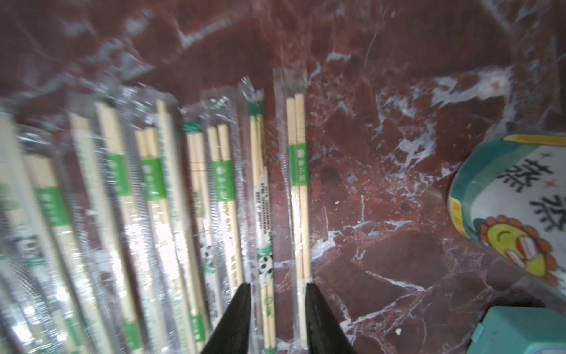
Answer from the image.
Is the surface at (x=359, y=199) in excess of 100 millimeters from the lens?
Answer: yes
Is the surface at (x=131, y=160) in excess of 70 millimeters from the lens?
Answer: yes
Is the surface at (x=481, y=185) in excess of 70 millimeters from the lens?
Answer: yes
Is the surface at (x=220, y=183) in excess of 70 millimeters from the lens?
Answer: yes
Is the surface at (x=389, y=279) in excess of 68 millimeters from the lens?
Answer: yes
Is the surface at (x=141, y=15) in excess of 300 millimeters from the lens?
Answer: no
